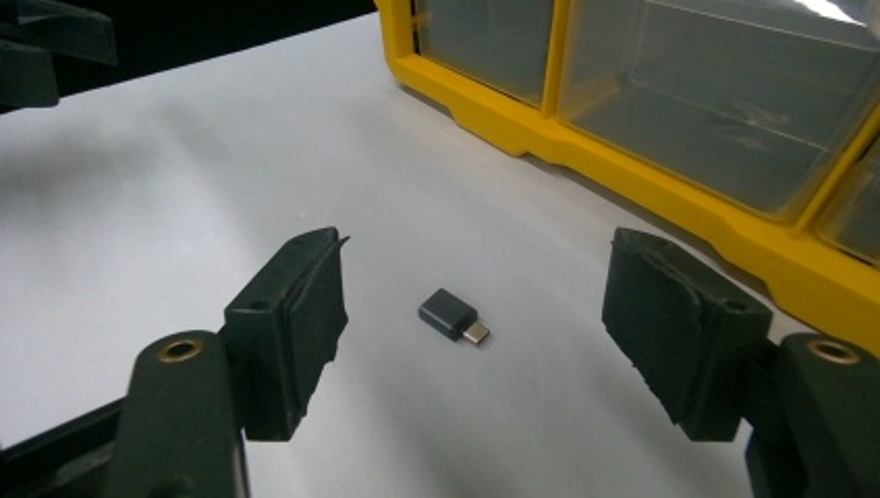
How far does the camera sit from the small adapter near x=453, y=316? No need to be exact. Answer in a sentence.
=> The depth of the small adapter near x=453, y=316 is 17cm.
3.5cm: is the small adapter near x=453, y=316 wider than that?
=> No
